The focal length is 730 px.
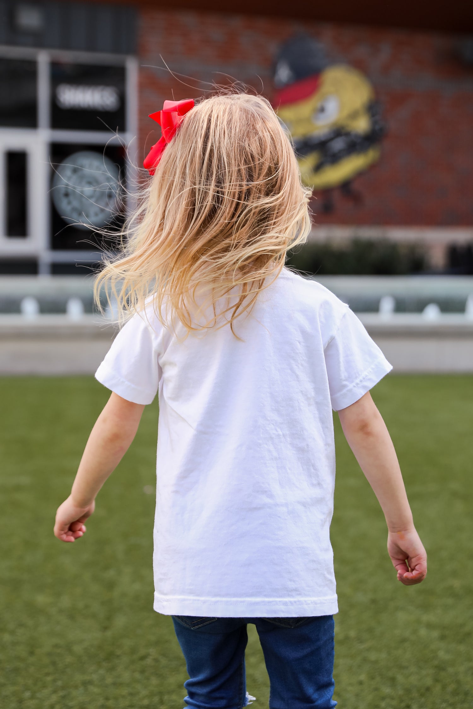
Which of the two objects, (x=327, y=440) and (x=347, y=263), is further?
(x=347, y=263)

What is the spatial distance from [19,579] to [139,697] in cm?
102

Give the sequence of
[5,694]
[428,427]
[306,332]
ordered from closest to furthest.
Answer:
[306,332] < [5,694] < [428,427]

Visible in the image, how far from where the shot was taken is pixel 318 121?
12.9 meters

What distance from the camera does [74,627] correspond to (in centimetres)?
263

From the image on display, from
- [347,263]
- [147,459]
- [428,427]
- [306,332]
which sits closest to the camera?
[306,332]

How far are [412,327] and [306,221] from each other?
665 cm

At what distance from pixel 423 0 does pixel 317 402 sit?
12955 millimetres

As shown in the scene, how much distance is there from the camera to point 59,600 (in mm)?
2840

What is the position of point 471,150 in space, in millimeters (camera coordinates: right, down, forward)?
(4449, -3853, 13719)

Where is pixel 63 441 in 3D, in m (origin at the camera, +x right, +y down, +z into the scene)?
(-1.24, 0.62, 5.18)

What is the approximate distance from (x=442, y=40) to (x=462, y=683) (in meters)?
13.4

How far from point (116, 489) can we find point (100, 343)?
3.65m

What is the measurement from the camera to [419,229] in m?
13.5

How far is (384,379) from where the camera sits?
7586 millimetres

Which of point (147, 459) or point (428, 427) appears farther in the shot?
point (428, 427)

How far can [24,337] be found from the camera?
7574 mm

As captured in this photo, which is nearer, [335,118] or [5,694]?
[5,694]

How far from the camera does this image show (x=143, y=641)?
254cm

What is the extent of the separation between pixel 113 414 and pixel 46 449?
3.67 metres

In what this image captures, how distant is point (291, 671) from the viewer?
1.45 metres

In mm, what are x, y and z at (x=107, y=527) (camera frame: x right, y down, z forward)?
(-643, 859, 3604)

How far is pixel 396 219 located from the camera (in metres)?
13.4
